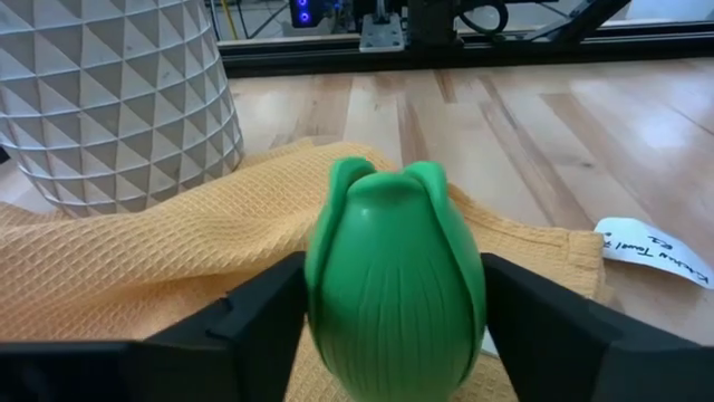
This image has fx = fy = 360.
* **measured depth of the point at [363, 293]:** 8.4cm
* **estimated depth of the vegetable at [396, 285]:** 8.2cm
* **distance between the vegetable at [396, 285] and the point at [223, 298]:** 3.7cm
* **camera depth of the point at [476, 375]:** 12.7cm
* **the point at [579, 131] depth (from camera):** 27.9cm
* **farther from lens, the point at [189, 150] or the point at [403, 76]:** The point at [403, 76]
